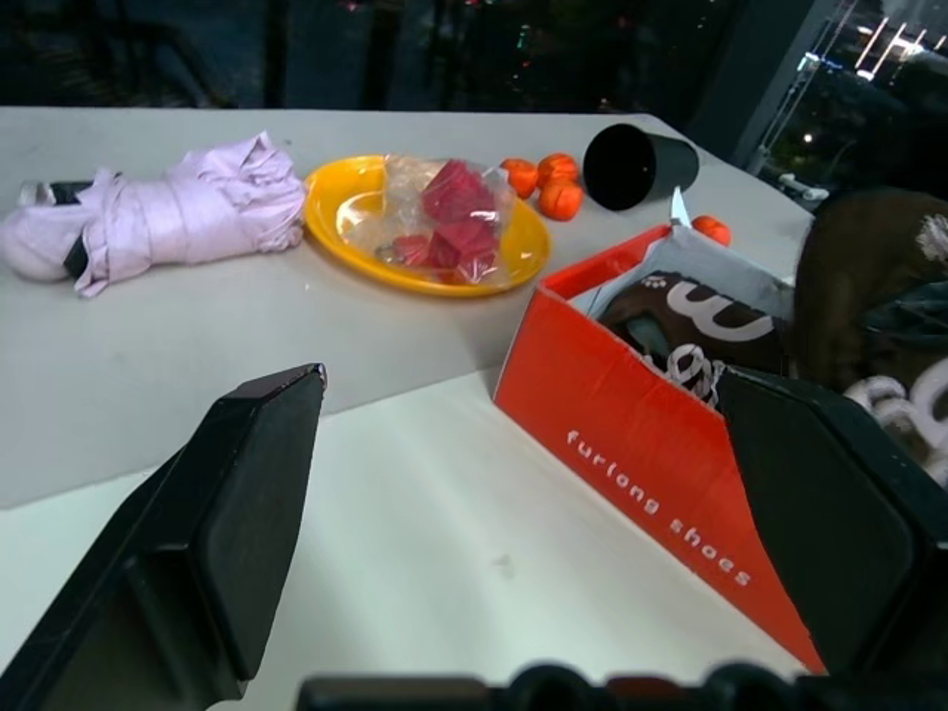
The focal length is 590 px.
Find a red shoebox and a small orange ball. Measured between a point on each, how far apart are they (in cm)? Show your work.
Red shoebox: at (637, 436), depth ≈ 26.9 cm
Small orange ball: at (560, 196), depth ≈ 53.8 cm
Difference across the image ≈ 18.6 cm
Depth difference = 53.8 - 26.9 = 26.9 cm
Distance = sqrt(difference across the image^2 + depth difference^2) = sqrt(18.6^2 + 26.9^2) = 32.7 cm
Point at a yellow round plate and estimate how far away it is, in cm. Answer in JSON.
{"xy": [347, 185], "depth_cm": 46.4}
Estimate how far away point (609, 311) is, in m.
0.367
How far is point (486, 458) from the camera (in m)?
0.307
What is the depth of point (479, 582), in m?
0.252
